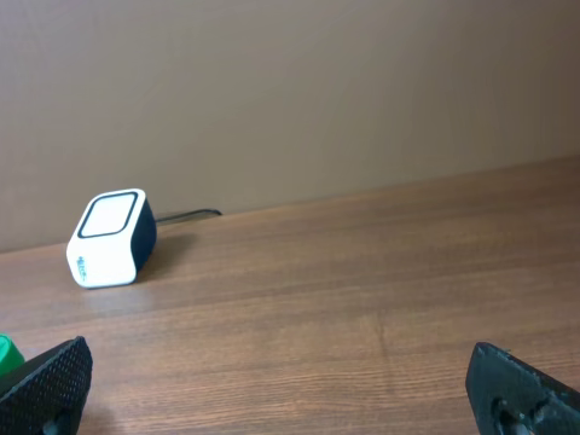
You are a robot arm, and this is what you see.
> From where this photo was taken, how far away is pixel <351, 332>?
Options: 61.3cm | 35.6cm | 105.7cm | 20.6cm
35.6cm
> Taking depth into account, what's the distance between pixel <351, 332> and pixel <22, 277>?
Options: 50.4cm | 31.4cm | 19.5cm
50.4cm
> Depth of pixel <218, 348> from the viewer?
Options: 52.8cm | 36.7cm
36.7cm
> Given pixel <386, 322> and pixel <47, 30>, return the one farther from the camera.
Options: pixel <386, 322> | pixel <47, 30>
pixel <47, 30>
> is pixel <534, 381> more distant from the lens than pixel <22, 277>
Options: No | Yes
No
